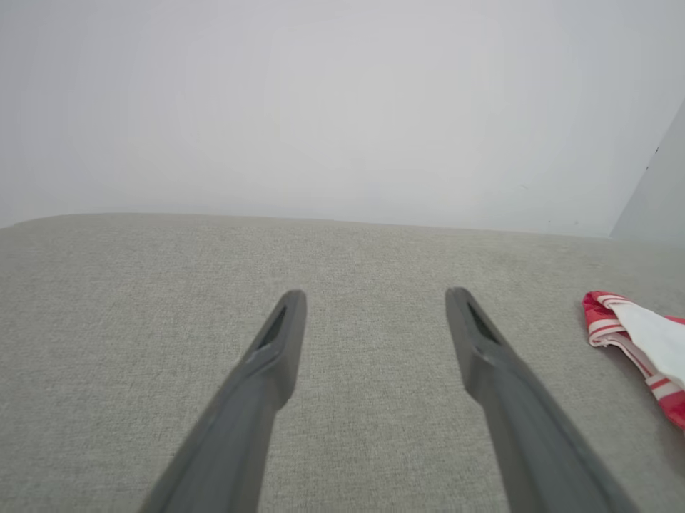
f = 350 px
| the pale wall at (351, 107) camera distance | 53 cm |
| the surface at (227, 356) depth (from camera) | 25 cm |
| the surface at (183, 152) camera depth | 54 cm |
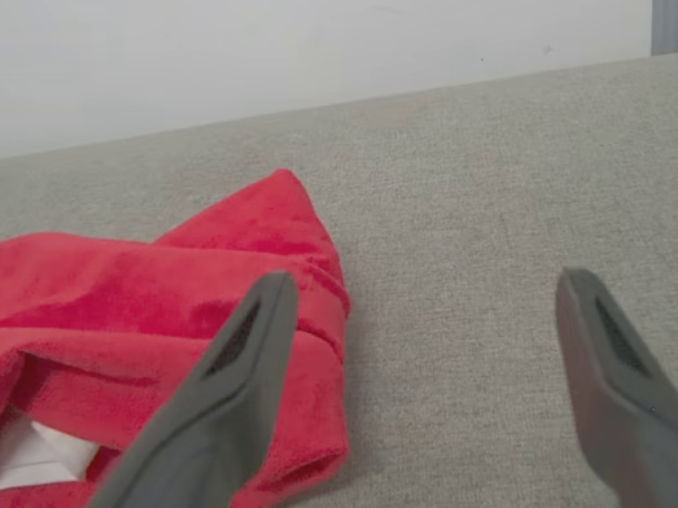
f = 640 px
| the garment at (62, 375) camera distance | 21 cm |
| the surface at (607, 261) depth (from camera) | 26 cm |
| the surface at (410, 249) camera depth | 30 cm |
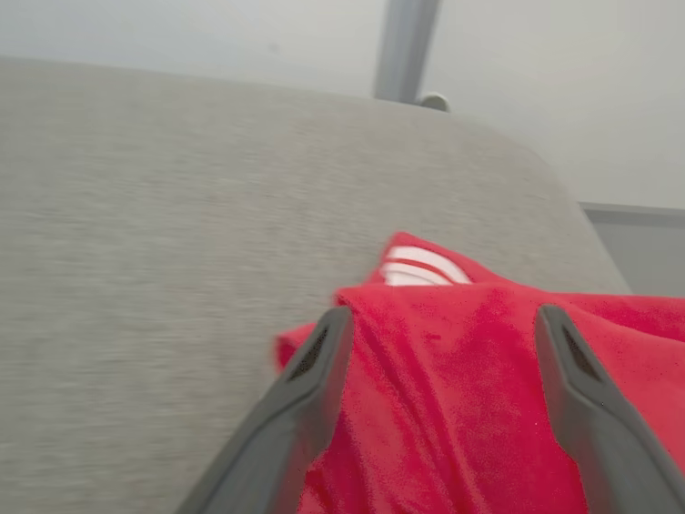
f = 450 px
| the surface at (244, 458) camera distance | 7 cm |
| the surface at (99, 177) depth (from camera) | 26 cm |
| the surface at (178, 154) camera depth | 28 cm |
